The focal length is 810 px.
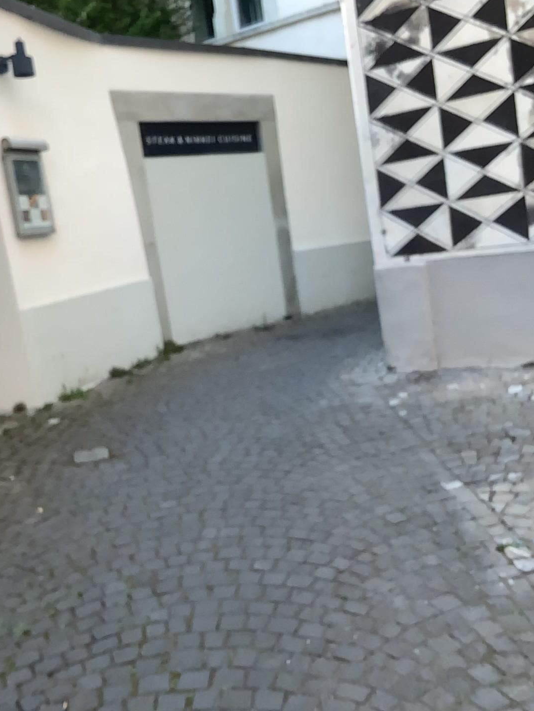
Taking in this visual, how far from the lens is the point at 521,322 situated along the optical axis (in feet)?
14.5

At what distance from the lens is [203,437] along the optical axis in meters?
4.12

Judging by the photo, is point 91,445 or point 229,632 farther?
point 91,445

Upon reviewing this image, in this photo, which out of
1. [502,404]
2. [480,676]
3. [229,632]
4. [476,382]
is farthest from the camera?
[476,382]

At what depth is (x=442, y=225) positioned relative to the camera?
4.56 metres

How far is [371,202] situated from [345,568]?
2733mm

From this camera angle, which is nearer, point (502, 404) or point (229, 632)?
point (229, 632)

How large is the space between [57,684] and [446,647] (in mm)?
1031

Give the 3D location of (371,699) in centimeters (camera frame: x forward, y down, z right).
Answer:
(199, 83, 25)

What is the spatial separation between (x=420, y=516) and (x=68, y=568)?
1260 millimetres

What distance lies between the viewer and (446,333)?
4696mm

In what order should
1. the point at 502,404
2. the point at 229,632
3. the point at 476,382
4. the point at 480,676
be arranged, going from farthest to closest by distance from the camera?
the point at 476,382 > the point at 502,404 > the point at 229,632 > the point at 480,676

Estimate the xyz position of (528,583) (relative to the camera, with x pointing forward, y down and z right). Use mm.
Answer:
(2429, 679, 778)

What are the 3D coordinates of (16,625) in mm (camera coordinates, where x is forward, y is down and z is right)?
(2476, 816, -759)

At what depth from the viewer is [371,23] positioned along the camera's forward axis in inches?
177

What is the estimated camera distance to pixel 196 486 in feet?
11.4

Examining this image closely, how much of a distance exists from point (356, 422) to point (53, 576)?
1830 millimetres

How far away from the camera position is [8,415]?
484cm

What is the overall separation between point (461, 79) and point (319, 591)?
9.69 ft

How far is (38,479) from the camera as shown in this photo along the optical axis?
3.73 metres

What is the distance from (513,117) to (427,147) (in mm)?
506

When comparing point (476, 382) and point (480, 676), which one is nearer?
point (480, 676)

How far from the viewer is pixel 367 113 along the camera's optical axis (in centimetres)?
467
